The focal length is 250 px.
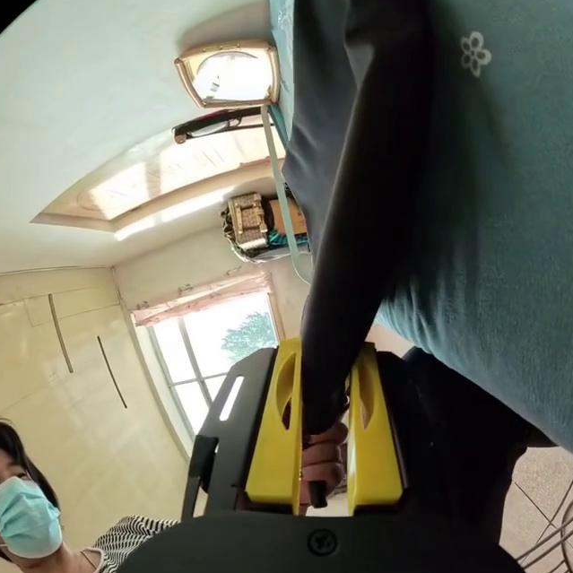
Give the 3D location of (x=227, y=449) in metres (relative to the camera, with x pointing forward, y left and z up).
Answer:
(0.063, 0.019, -0.047)

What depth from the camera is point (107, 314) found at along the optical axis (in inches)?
150.95

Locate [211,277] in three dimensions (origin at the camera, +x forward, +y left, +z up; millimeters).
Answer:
(3983, 1193, 170)

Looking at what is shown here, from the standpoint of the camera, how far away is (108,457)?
265.1cm

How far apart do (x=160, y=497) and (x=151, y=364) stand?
2502mm

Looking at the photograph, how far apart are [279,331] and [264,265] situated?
107.9 centimetres

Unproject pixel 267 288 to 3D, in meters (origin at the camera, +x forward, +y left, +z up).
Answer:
(3.910, 0.292, -0.022)

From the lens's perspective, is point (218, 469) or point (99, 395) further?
point (99, 395)

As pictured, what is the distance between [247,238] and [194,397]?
3.435 meters

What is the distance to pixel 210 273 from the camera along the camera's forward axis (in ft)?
13.054

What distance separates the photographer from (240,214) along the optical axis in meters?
2.959

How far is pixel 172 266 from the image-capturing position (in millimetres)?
4009

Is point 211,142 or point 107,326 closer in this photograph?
point 211,142

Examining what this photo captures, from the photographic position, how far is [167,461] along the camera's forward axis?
12.658 feet

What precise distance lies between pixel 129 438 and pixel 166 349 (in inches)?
69.91

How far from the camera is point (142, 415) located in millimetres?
3793

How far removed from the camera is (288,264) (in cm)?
381.6

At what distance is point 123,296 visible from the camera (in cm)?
417.5

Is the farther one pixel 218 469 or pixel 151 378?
pixel 151 378

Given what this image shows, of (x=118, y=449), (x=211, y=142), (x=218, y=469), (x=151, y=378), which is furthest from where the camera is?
(x=151, y=378)

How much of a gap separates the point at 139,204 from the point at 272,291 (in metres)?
2.217

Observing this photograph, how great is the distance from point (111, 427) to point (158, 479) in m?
1.403

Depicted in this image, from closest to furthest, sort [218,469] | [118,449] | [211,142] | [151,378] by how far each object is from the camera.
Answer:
[218,469] < [211,142] < [118,449] < [151,378]
